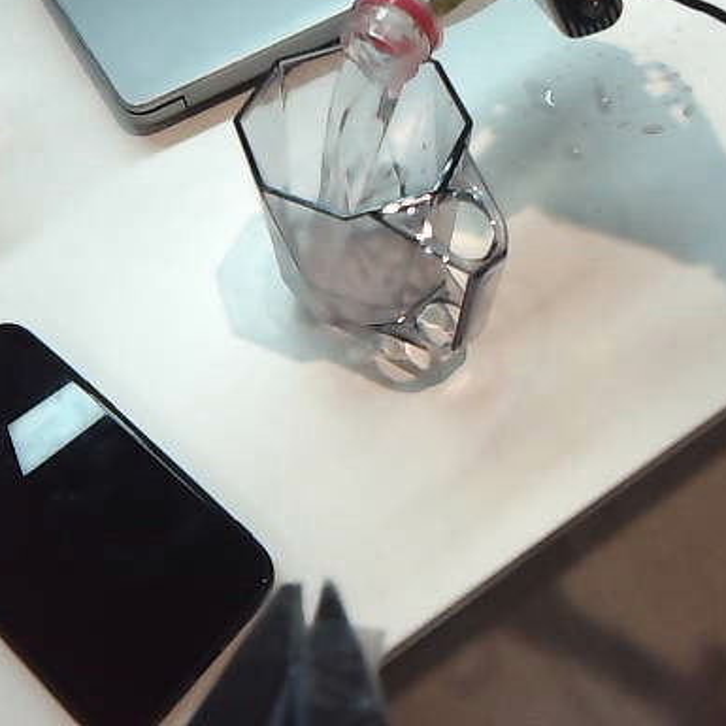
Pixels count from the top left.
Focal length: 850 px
The gripper must shift which way to line up with the black phone @ (97, 557), left or right? -> Left
how far do I still have to push forward to be even with the black phone @ (97, 557)
In millimeters, please. -> 157 millimetres
